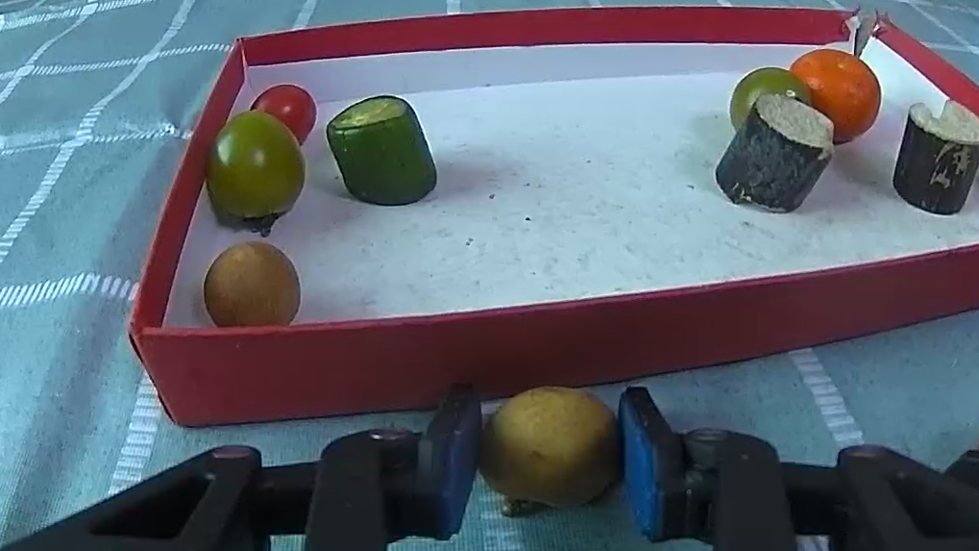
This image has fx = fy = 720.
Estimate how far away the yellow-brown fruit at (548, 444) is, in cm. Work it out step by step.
Physical size ≈ 2.5 cm
Edge pixels: (543, 387), (554, 508)
Size in pixels = √((554 - 543)² + (508 - 387)²) = 121 px
Depth = focal length × physical size / size in pixels = 720 × 2.5 / 121 = 14.9 cm
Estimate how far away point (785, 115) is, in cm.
24.8
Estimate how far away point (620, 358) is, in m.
0.18
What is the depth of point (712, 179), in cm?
27.0
